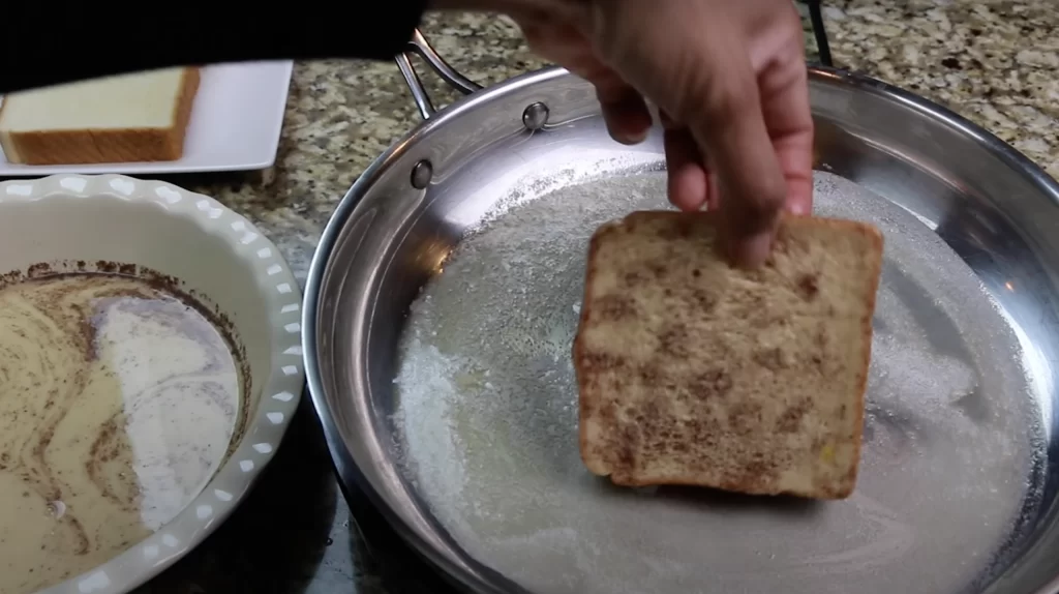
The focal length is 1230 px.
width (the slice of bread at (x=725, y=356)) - 0.110 m
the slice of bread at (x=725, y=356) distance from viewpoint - 0.459 m
